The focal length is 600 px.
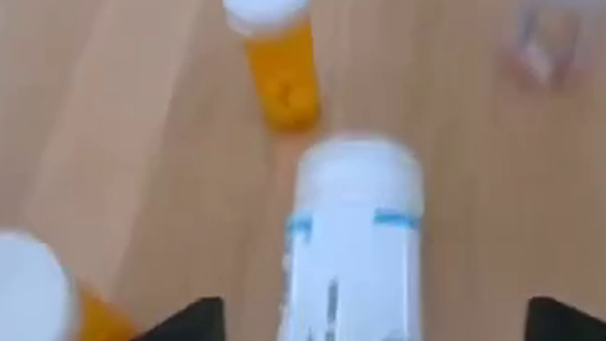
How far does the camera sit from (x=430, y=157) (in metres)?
0.219

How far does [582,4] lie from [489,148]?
56 mm

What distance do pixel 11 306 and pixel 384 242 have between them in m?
0.091

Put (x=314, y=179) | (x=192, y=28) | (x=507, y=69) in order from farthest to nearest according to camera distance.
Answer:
1. (x=192, y=28)
2. (x=507, y=69)
3. (x=314, y=179)

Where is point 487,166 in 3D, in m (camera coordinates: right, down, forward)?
(0.066, -0.001, 0.215)

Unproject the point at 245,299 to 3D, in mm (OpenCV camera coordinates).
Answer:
(-19, 44, 200)

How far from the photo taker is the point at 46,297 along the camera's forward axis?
0.138 meters

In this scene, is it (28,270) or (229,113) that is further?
(229,113)

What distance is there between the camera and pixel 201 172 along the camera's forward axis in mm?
228

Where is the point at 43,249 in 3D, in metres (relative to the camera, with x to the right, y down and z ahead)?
(-0.063, 0.019, 0.145)

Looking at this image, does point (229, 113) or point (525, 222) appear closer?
point (525, 222)

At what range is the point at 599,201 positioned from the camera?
0.664 feet

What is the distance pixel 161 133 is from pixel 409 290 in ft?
0.427

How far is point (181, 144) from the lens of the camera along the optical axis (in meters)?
0.236

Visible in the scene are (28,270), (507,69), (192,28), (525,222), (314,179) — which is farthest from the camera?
(192,28)

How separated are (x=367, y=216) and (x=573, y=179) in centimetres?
9.3

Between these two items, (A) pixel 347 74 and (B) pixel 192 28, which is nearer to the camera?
(A) pixel 347 74

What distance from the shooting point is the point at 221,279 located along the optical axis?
204 millimetres

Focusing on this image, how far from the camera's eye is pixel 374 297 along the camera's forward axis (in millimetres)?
147

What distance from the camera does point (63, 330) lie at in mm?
134

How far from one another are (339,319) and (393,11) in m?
0.155

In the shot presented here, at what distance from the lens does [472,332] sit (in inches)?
7.27

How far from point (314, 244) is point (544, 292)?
84mm
